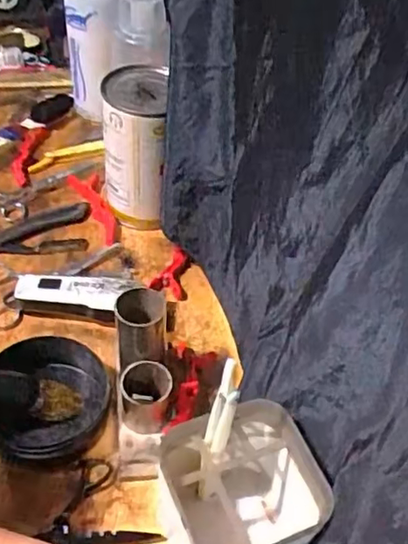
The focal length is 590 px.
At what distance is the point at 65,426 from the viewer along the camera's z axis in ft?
1.54

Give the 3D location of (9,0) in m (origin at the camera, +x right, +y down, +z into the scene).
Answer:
(-0.517, -0.719, 1.624)

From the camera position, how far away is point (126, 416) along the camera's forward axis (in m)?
0.46

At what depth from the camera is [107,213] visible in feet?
2.05

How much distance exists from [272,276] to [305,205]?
0.278 feet

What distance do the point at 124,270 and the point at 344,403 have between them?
0.30 m

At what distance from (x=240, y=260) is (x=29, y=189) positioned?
11.46 inches

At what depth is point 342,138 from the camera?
0.33m

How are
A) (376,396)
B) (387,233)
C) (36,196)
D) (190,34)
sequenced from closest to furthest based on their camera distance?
(387,233)
(376,396)
(190,34)
(36,196)

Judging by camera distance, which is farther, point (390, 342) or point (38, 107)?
point (38, 107)

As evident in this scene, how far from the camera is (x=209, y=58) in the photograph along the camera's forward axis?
50.0 centimetres

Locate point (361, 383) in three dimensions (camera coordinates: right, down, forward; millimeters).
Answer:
(87, 62, 321)

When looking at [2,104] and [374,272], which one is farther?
[2,104]

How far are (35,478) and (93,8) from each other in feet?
1.63

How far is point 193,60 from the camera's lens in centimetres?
50.6

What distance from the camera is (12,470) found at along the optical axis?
0.44 m

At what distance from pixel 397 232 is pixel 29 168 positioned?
20.24 inches

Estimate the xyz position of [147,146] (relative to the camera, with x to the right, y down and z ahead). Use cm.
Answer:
(-5.2, -11.6, 55.5)

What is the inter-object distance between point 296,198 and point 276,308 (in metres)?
0.09

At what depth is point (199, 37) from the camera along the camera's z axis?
0.50 meters

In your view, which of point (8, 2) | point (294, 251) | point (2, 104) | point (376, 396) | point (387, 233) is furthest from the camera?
point (8, 2)

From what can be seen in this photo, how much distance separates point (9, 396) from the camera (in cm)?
43.8
